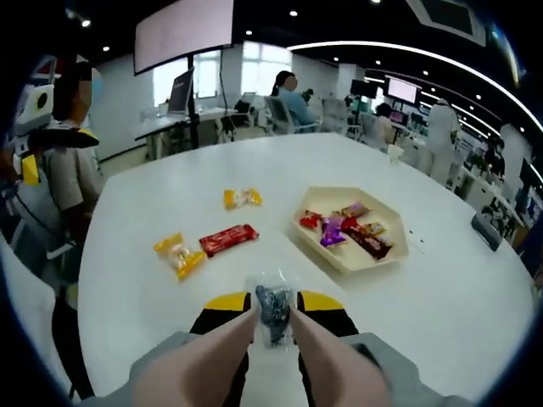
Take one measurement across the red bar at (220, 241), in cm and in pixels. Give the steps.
Actual size ≈ 8.2 cm
Opposite edges: (202, 249), (253, 228)
Size in pixels = sqrt((253 - 202)^2 + (249 - 228)^2) = 55 px
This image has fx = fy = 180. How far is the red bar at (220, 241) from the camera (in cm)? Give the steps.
Depth = focal length * actual size / size in pixels = 180 * 8.2 / 55 = 26.8 cm
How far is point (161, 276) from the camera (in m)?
0.198
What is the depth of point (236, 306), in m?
0.082
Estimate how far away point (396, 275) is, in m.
0.219
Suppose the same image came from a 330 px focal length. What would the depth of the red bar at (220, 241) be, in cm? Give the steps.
Depth = focal length * actual size / size in pixels = 330 * 8.2 / 55 = 49.2 cm
